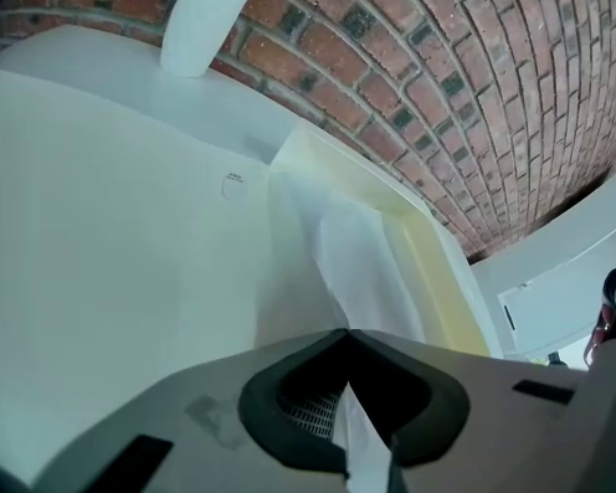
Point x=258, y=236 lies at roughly 0.137 m from the camera.
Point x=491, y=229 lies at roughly 0.660 m from the camera.
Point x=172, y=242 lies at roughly 0.093 m from the camera.
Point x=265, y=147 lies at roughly 0.182 m from the camera.
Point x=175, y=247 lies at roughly 0.094 m from the camera.
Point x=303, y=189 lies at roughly 0.160 m from the camera.
